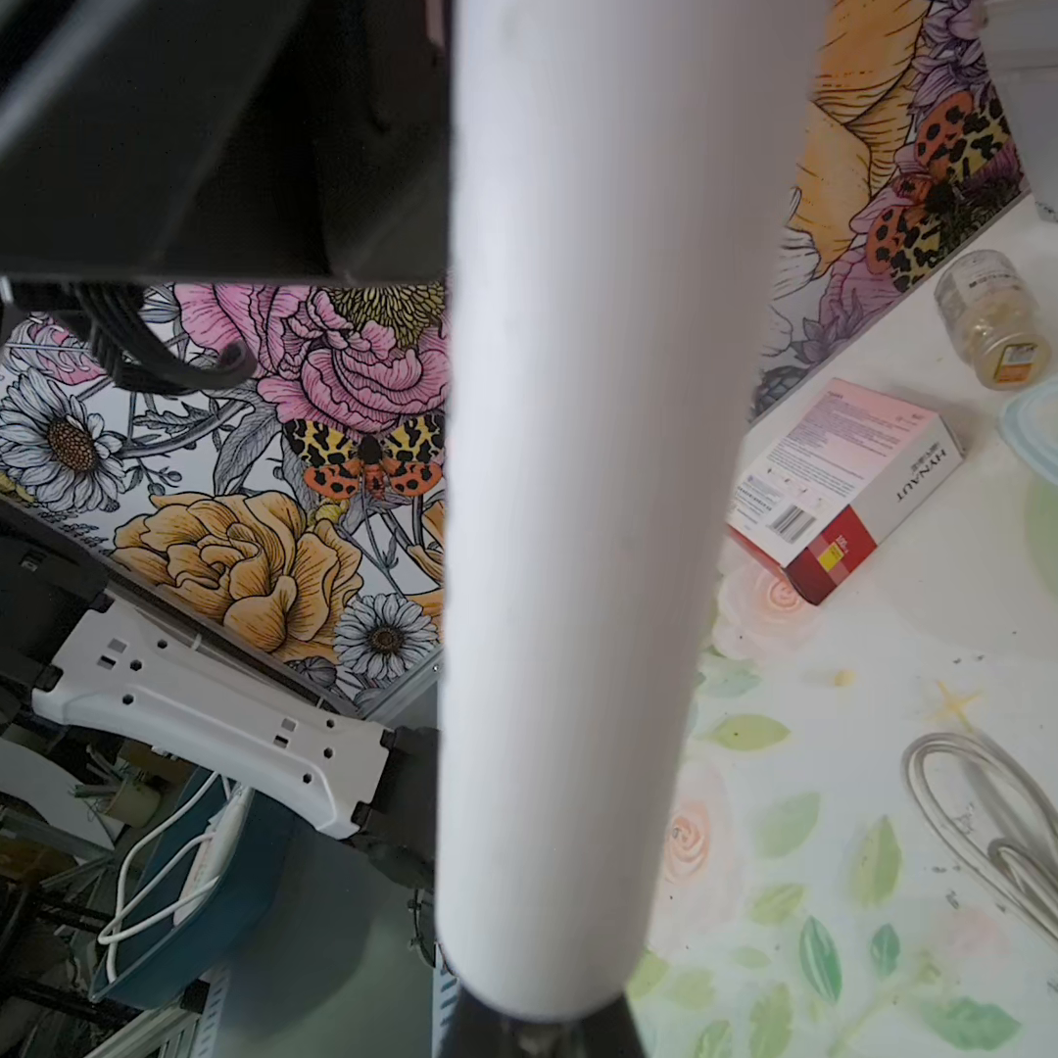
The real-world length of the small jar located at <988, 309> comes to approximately 9.5 centimeters.
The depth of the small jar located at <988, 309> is 42.0 centimeters.
